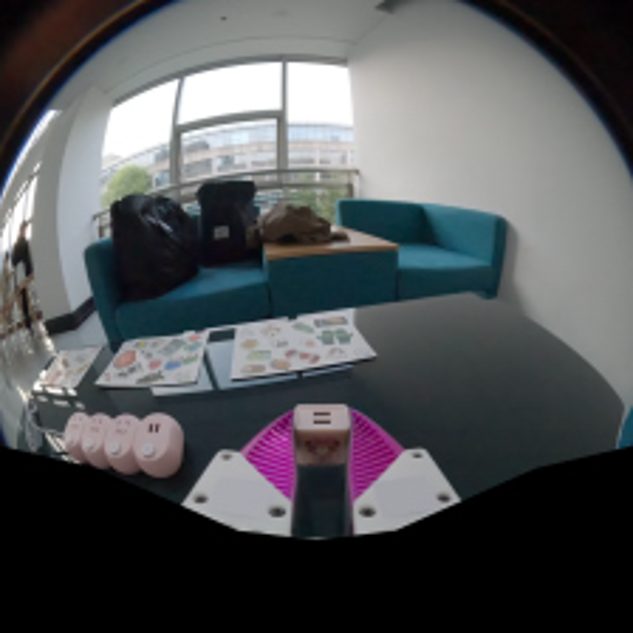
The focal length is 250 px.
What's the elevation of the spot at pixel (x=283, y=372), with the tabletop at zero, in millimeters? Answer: Its height is 0 millimetres.
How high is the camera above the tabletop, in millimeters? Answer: It's 213 millimetres up.
